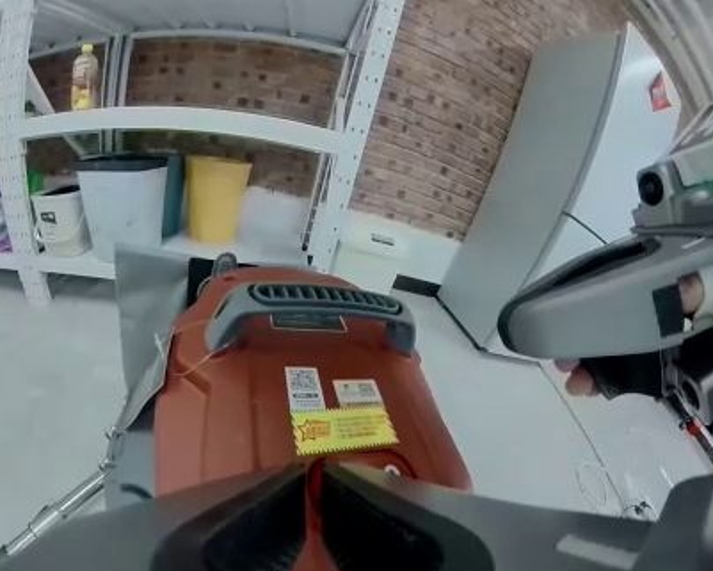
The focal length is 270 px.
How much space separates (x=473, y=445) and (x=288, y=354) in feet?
2.548

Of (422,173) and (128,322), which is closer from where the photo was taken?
(128,322)

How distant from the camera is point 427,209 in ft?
4.599

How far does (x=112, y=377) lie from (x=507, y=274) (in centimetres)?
143.0

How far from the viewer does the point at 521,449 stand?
27.85 inches

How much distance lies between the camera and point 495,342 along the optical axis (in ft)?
3.629

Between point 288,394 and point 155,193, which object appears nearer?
point 288,394

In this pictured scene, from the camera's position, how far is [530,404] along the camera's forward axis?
934mm

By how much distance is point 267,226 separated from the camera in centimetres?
123.0

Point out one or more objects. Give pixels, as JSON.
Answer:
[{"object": "brick wall", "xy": [489, 84]}]

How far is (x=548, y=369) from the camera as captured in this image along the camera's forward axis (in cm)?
122.7

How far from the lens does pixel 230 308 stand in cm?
13.1

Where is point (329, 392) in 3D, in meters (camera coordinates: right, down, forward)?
(-0.014, 0.058, 0.137)

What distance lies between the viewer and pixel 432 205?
4.592 feet

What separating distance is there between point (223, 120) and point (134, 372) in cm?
55.1

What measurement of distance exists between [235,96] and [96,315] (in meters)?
1.034

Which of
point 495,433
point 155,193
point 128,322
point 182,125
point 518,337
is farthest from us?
point 495,433

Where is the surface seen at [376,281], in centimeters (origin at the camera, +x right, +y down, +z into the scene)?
(5.4, -1.1, 75.3)
